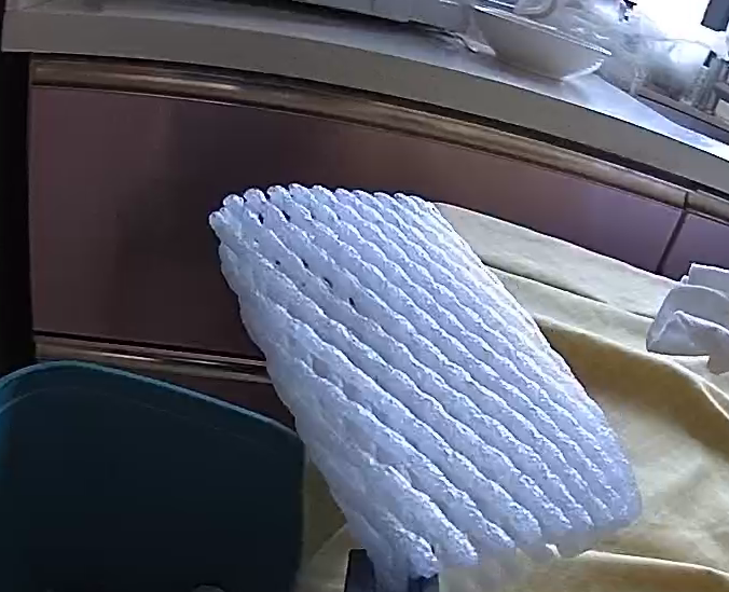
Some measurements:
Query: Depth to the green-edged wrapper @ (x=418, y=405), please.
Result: There isn't a green-edged wrapper in this view.
Query: What's the 3D distance the surface at (x=277, y=444) to the counter @ (x=335, y=49)?
Result: Measured in 3D, the distance from the surface at (x=277, y=444) to the counter @ (x=335, y=49) is 16.0 inches.
Query: How far off is the surface at (x=700, y=15) from the surface at (x=443, y=42)?
Result: The distance of the surface at (x=443, y=42) from the surface at (x=700, y=15) is about 34.1 inches.
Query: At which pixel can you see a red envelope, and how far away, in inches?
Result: This image doesn't seem to have a red envelope in it.
